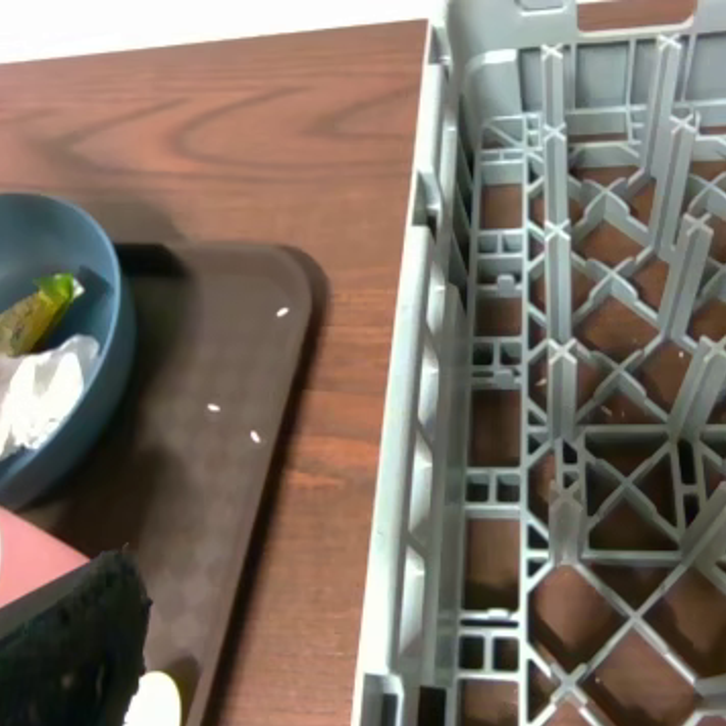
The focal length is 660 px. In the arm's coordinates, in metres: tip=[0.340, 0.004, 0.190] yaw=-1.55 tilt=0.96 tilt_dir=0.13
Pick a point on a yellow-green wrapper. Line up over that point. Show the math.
Yellow-green wrapper: pixel (9, 335)
Where the gripper would land: (532, 694)
Error right in the picture: about -0.278 m
Error up in the picture: about 0.175 m
Picture right, in the arm's axes = (cos(yaw), sin(yaw)) = (cos(-1.55), sin(-1.55)) = (0.021, -1.000)
Picture up, in the arm's axes = (-sin(yaw), cos(yaw)) = (1.000, 0.021)
Move = error right * picture right + error up * picture up = -0.278 * (0.021, -1.000) + 0.175 * (1.000, 0.021) = (0.169, 0.282) m
New position = tip + move = (0.340, 0.004) + (0.169, 0.282) = (0.509, 0.286) m
Length of the move = sqrt(0.169^2 + 0.282^2) = 0.329 m
Lined up already (within 0.02 m)? 0.329 >= 0.02, so no
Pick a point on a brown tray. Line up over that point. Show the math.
Brown tray: pixel (160, 498)
Where the gripper would land: (532, 694)
Error right in the picture: about -0.180 m
Error up in the picture: about 0.087 m
Picture right, in the arm's axes = (cos(yaw), sin(yaw)) = (cos(-1.55), sin(-1.55)) = (0.021, -1.000)
Picture up, in the arm's axes = (-sin(yaw), cos(yaw)) = (1.000, 0.021)
Move = error right * picture right + error up * picture up = -0.180 * (0.021, -1.000) + 0.087 * (1.000, 0.021) = (0.083, 0.182) m
New position = tip + move = (0.340, 0.004) + (0.083, 0.182) = (0.423, 0.186) m
Length of the move = sqrt(0.083^2 + 0.182^2) = 0.200 m
Lined up already (within 0.02 m)? 0.200 >= 0.02, so no
